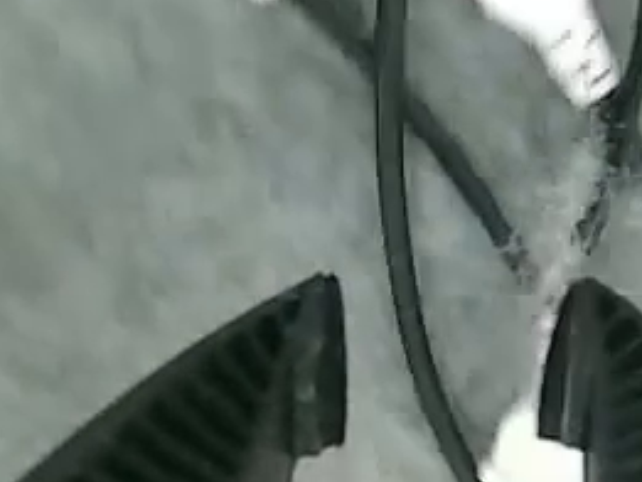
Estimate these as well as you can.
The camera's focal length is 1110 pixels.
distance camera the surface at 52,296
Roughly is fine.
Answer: 210 mm
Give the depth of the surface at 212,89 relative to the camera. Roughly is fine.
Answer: 197 mm
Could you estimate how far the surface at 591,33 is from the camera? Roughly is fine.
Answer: 192 mm
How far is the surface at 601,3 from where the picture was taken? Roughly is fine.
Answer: 197 mm
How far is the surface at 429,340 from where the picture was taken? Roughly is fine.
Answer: 222 mm
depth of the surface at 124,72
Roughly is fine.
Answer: 193 mm
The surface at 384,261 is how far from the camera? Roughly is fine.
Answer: 217 mm
